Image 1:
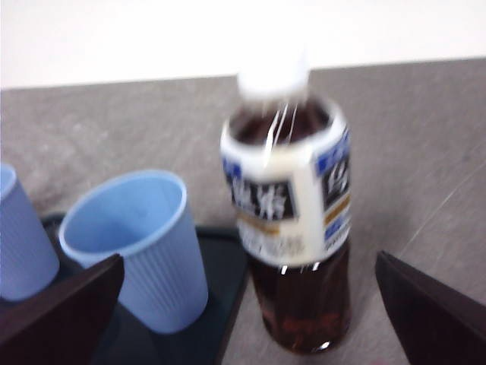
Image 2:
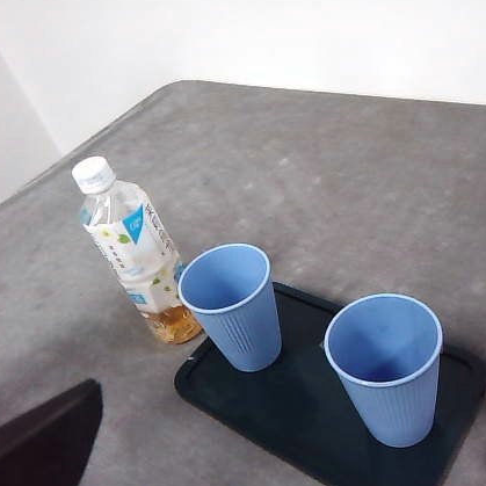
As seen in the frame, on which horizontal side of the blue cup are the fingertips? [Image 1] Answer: Right.
